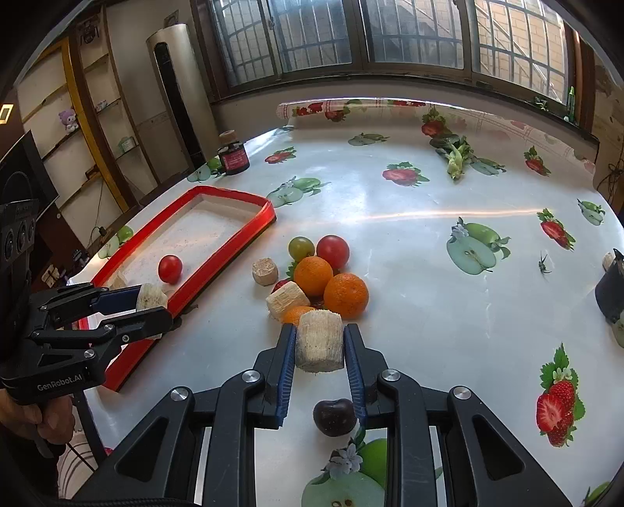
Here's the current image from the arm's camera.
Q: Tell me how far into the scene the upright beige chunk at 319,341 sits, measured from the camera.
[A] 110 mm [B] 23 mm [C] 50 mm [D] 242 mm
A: [A] 110 mm
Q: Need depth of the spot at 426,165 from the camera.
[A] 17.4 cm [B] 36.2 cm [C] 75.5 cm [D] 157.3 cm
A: [B] 36.2 cm
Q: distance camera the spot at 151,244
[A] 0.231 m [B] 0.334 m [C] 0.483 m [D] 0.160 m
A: [B] 0.334 m
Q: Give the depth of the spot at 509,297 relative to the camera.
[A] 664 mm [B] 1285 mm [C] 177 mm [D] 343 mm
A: [C] 177 mm
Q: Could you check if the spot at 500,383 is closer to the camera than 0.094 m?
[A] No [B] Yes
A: [A] No
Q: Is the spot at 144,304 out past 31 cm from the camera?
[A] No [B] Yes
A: [A] No
